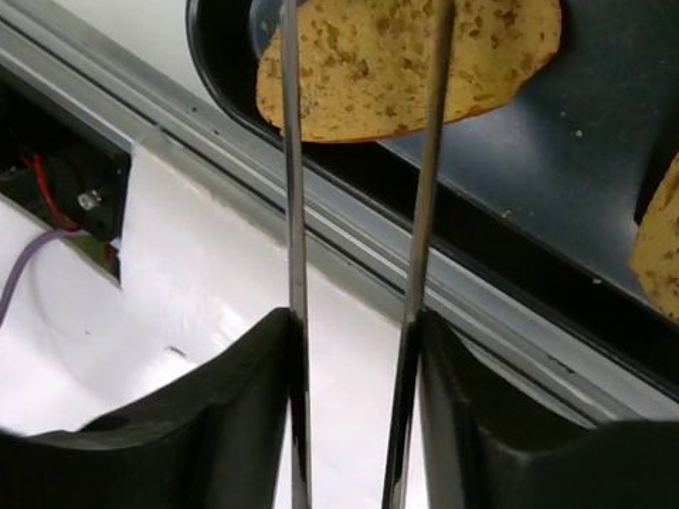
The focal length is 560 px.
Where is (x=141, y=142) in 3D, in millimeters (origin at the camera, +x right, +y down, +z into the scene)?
(-109, -62, 312)

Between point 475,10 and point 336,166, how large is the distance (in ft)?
0.27

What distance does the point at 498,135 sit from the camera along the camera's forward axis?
0.21 m

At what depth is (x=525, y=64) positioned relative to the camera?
0.17 metres

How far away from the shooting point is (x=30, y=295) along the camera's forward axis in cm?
46.2

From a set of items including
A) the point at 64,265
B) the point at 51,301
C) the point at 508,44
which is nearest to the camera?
the point at 508,44

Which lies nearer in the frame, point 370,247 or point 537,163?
point 537,163

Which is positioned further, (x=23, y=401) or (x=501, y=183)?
(x=23, y=401)

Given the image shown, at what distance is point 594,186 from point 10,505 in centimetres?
20.8

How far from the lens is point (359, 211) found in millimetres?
285

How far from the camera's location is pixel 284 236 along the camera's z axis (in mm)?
298

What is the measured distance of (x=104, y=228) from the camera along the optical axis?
0.35 metres

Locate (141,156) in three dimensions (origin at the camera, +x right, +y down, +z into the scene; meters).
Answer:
(-0.109, -0.054, 0.314)

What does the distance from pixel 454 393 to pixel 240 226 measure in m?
0.23

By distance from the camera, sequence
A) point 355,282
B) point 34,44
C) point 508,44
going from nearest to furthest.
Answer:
point 508,44 → point 355,282 → point 34,44

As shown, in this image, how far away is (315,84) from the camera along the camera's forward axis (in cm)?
20.3

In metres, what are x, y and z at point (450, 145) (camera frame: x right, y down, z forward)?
(0.046, -0.045, 0.226)

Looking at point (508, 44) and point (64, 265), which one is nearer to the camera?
point (508, 44)

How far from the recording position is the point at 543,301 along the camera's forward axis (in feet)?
0.71

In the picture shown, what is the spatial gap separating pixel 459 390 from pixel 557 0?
14.3 cm

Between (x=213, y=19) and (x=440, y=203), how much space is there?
122mm

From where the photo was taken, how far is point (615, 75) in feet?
0.60

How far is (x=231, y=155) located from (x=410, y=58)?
146 millimetres
